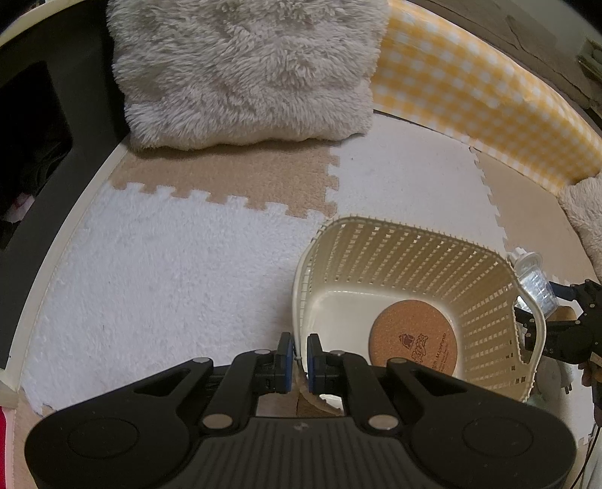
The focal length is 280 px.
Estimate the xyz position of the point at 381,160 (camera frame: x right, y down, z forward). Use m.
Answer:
(0.124, -0.170, 0.385)

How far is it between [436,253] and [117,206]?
0.353m

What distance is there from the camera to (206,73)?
0.789 ft

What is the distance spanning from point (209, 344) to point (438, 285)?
227mm

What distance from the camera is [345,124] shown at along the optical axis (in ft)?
1.135

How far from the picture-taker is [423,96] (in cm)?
40.0

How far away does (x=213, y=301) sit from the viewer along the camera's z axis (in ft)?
0.829

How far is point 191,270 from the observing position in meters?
0.264

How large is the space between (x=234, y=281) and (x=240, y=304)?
0.024 metres

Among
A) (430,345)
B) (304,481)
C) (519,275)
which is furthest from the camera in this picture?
(519,275)

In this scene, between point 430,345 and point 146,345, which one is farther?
point 430,345

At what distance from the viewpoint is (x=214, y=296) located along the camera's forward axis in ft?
0.836

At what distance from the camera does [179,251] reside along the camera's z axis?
0.271 meters

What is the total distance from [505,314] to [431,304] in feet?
0.284

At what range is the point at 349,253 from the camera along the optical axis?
0.232m

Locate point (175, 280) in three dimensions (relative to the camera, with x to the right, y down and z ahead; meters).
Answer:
(-0.121, 0.006, 0.256)

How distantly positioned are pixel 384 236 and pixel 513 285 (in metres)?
0.132

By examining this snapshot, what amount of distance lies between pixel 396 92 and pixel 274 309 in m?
0.441

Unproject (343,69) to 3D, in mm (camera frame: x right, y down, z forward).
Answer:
(54, -252, 276)

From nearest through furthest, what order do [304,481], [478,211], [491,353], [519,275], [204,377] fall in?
1. [304,481]
2. [204,377]
3. [491,353]
4. [519,275]
5. [478,211]

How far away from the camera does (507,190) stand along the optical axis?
0.422 m

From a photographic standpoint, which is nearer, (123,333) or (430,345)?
(123,333)

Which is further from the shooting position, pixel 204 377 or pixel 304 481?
pixel 204 377
